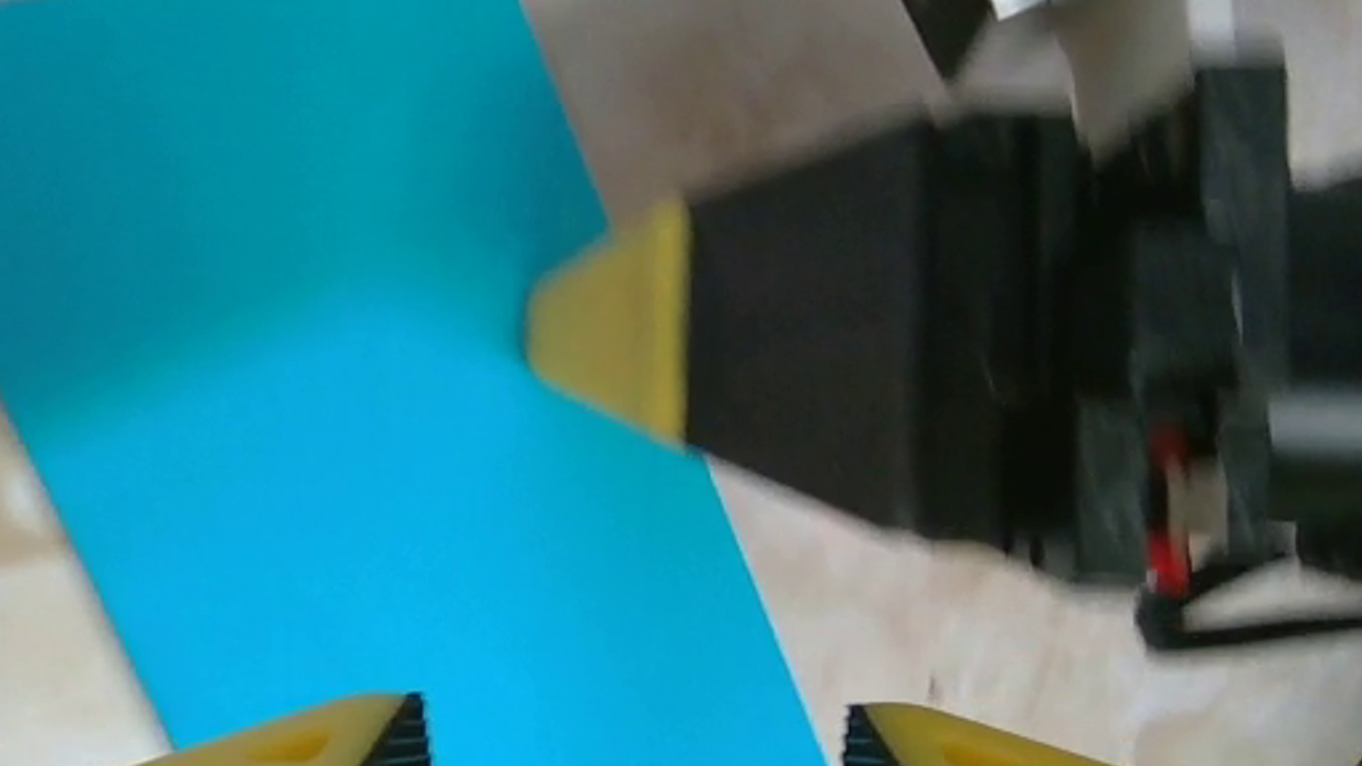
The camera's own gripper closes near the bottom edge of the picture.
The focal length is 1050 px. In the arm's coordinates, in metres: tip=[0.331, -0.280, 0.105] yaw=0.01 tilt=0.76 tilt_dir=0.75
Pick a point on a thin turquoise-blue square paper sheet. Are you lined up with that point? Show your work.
Thin turquoise-blue square paper sheet: at (240, 206)
Spot straight below the gripper: (317, 592)
Offset right in the image ≈ -0.013 m
Offset up in the image ≈ 0.060 m
Image right, in the arm's axes = (cos(yaw), sin(yaw)) = (cos(0.01), sin(0.01)) = (1.000, 0.010)
Image up, in the arm's axes = (-sin(yaw), cos(yaw)) = (-0.010, 1.000)
Move = offset right * image right + offset up * image up = -0.013 * (1.000, 0.010) + 0.060 * (-0.010, 1.000) = (-0.014, 0.060) m
Goal = tip + move = (0.331, -0.280) + (-0.014, 0.060) = (0.317, -0.220) m
Length of the move = sqrt((-0.014)^2 + 0.060^2) = 0.062 m
Lined up (within 0.02 m)? 0.062 >= 0.02, so no
